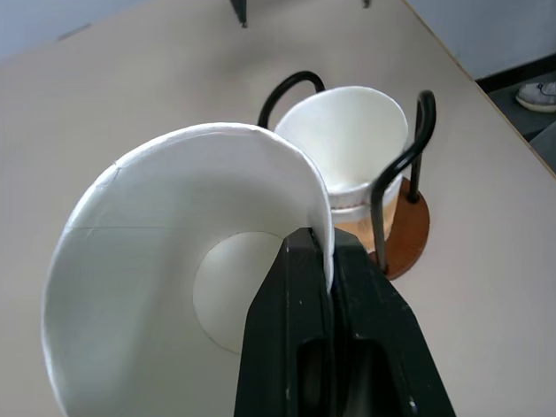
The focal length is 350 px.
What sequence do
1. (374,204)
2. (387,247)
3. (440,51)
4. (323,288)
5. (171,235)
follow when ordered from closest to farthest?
(323,288), (171,235), (374,204), (387,247), (440,51)

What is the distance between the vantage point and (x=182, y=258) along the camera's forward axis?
128 millimetres

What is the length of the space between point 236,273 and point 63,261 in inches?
2.70

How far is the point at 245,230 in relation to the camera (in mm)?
139

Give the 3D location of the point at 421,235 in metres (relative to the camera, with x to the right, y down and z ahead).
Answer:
(0.106, 0.020, 0.255)

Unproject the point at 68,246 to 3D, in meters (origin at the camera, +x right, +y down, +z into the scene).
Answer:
(-0.047, 0.009, 0.077)

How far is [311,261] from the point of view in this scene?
0.071m

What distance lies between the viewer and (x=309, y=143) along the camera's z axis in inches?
8.79

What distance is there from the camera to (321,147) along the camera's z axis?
8.82 inches

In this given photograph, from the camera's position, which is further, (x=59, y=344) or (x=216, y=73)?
(x=216, y=73)

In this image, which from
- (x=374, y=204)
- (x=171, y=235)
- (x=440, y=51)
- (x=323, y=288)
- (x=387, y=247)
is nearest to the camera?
(x=323, y=288)

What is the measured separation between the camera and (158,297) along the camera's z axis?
117 millimetres

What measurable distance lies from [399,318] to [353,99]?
170 mm

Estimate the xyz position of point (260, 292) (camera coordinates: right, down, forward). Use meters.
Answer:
(-0.003, 0.016, 0.067)

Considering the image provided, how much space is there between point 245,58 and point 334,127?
0.239 metres

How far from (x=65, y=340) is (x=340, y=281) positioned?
0.204 ft

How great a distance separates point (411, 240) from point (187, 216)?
0.190 m

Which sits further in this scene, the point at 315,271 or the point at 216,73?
the point at 216,73

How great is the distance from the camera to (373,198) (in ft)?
0.553

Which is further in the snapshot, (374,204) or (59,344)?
(374,204)

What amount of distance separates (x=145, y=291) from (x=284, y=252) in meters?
0.060

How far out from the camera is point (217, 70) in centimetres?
41.3

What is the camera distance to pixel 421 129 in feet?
0.538
